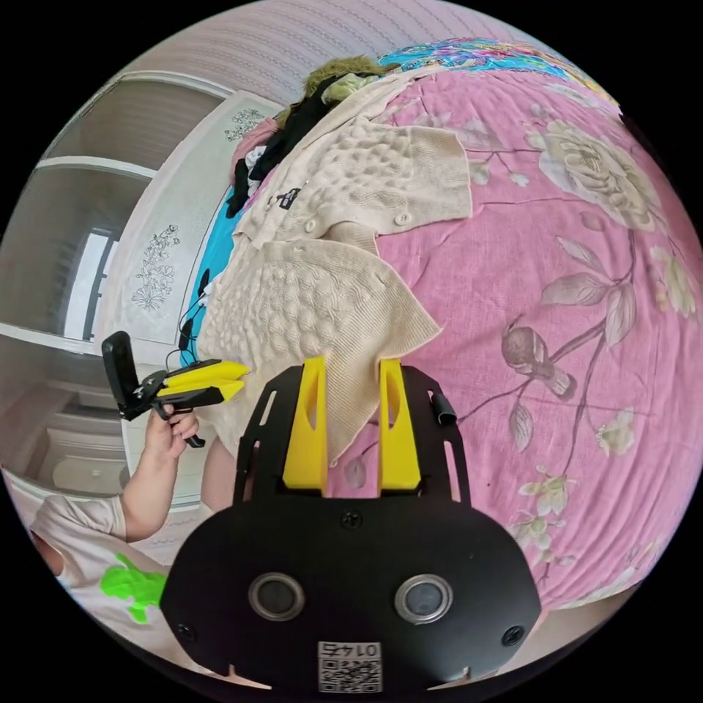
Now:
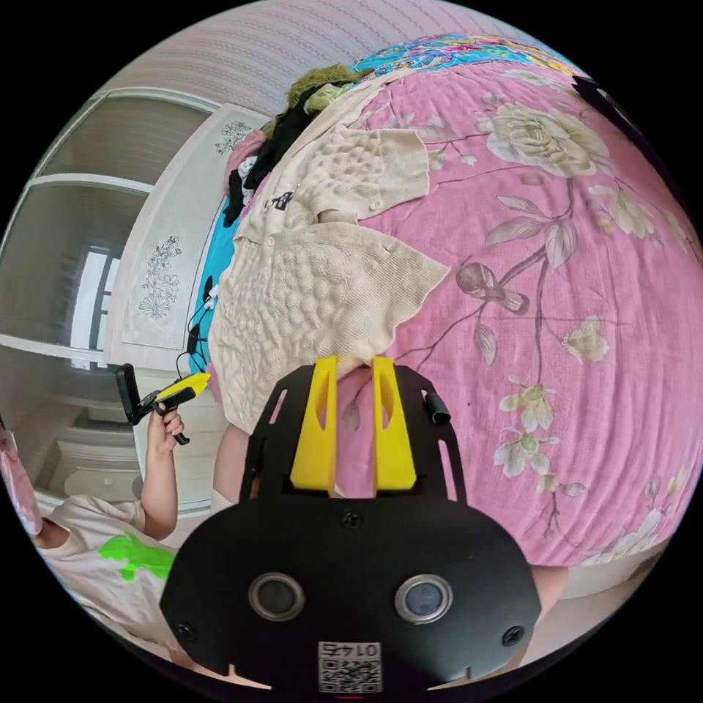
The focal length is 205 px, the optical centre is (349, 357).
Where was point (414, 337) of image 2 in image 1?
hidden
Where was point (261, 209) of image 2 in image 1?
[264, 205]
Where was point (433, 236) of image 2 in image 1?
[476, 277]
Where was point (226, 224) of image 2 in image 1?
[229, 215]
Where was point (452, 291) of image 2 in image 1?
[494, 359]
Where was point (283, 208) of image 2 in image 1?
[287, 207]
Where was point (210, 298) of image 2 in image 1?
[205, 295]
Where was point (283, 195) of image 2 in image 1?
[289, 191]
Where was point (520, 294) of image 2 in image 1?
[569, 375]
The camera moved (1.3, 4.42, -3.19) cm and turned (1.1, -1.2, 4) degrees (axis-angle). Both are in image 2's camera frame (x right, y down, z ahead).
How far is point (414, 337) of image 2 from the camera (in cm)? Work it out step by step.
Same point in image 1: hidden, so can't triangulate
Estimated depth ≈ 15.2 cm
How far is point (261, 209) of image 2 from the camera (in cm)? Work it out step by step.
Same point in image 1: (264, 205)
Lens distortion: too large to triangulate
Estimated depth ≈ 37.7 cm
